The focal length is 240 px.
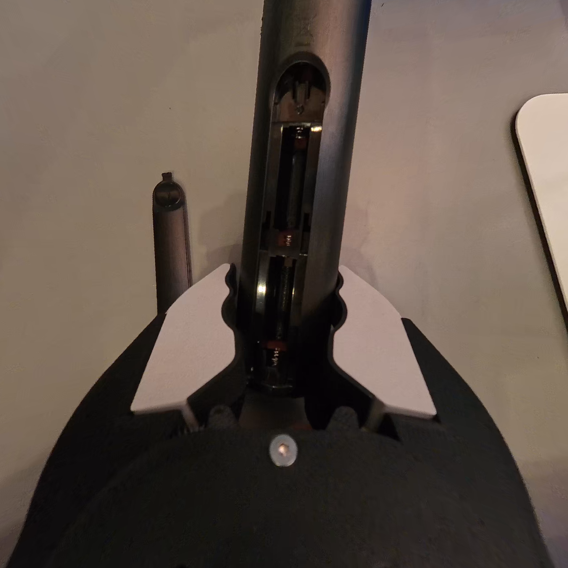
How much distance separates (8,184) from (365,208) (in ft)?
0.743

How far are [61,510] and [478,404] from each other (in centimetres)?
9.4

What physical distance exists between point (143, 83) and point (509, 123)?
10.22 inches

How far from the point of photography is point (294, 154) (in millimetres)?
103

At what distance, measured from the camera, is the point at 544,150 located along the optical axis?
163 mm

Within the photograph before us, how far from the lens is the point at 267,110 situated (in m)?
0.100

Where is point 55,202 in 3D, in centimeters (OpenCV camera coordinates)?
(-14.3, -5.1, 14.9)

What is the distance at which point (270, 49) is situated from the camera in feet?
0.320

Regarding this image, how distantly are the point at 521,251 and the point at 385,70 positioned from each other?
0.158 meters

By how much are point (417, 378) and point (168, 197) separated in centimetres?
15.8

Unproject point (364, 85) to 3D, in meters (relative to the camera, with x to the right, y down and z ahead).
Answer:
(0.058, -0.143, 0.171)

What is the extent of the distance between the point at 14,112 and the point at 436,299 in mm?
299

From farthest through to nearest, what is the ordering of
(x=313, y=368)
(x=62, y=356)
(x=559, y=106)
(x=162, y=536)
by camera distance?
(x=559, y=106), (x=62, y=356), (x=313, y=368), (x=162, y=536)

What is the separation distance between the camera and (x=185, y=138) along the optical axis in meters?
0.160

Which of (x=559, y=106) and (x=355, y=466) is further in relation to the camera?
(x=559, y=106)

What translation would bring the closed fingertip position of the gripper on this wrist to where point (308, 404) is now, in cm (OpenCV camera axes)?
(1.4, 7.6, -1.0)

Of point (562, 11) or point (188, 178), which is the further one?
point (562, 11)

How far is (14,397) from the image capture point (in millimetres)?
129

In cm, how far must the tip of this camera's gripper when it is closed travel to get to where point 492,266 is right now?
13.3

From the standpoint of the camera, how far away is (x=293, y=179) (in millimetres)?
104

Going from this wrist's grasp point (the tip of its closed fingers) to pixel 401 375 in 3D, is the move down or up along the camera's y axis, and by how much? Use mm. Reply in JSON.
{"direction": "down", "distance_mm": 35}

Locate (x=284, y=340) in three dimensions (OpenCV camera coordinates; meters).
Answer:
(0.000, 0.025, 0.105)

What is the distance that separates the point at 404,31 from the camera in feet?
0.593

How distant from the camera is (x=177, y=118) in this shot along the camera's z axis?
6.37 inches

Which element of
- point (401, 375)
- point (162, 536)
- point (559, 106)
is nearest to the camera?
point (162, 536)

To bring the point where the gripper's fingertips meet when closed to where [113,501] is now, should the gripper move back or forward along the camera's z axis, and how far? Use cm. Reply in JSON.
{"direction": "back", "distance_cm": 10.2}

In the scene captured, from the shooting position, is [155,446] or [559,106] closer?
[155,446]
